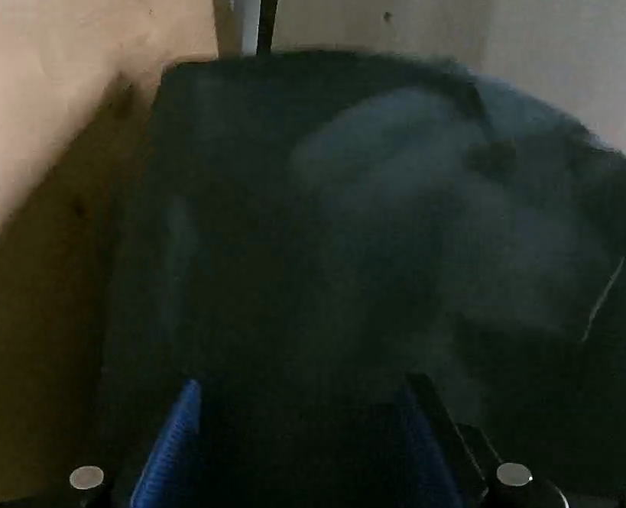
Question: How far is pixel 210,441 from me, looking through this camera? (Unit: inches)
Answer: Looks like 4.3 in.

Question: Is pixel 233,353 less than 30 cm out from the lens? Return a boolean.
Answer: True

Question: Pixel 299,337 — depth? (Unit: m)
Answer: Roughly 0.127 m from the viewpoint.

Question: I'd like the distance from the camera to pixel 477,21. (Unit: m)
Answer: It's 0.355 m away.

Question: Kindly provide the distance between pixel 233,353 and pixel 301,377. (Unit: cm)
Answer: 2.0 cm

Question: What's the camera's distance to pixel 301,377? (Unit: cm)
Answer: Pixel 301,377 sits about 11.9 cm away.

